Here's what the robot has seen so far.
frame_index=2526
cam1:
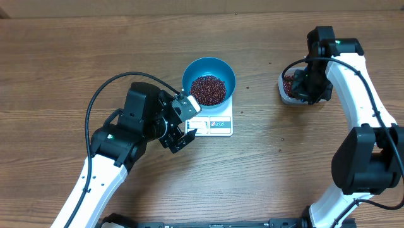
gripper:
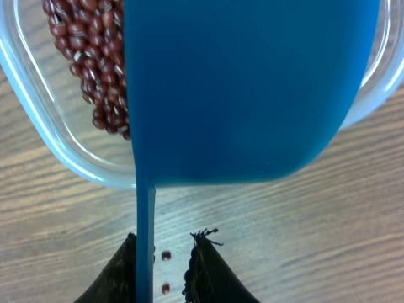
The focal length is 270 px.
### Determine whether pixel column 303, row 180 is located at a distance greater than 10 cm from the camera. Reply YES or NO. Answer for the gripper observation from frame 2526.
YES

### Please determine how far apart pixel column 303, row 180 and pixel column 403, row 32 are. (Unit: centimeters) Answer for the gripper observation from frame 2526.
12.6 cm

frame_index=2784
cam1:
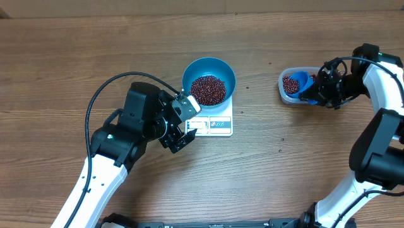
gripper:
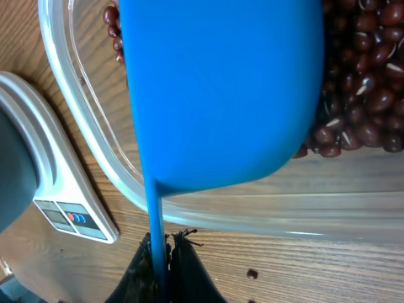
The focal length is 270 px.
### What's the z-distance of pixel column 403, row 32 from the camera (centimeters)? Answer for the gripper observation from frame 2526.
11.3 cm

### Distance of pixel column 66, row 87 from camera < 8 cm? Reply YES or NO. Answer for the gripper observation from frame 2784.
NO

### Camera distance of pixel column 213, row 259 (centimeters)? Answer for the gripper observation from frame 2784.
23.8 cm

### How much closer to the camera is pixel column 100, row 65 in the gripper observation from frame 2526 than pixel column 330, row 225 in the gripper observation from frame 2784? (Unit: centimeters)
3.1 cm

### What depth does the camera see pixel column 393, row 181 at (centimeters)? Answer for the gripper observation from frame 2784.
13.8 cm

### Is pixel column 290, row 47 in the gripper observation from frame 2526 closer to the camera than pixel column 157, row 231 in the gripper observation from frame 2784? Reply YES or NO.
NO

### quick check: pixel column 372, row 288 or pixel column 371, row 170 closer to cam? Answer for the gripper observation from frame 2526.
pixel column 371, row 170

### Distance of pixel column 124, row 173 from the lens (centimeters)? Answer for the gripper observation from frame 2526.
12.2 cm

